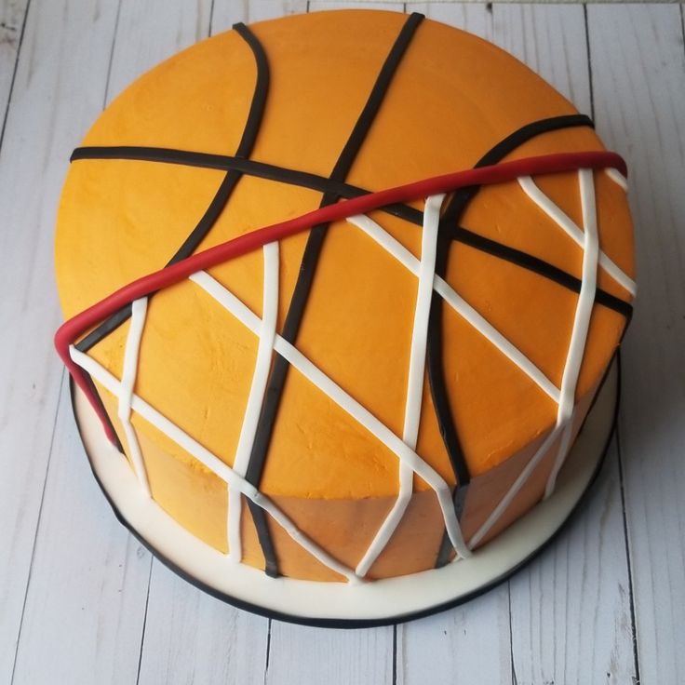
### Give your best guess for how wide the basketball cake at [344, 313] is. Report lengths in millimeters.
232 mm

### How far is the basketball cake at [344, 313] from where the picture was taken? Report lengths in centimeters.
49.0 cm

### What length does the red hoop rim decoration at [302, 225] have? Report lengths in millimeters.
223 mm

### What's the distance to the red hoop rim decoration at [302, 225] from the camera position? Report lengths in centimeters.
49.3 cm

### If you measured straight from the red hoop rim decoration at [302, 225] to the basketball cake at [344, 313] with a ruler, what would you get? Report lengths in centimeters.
3.6 cm

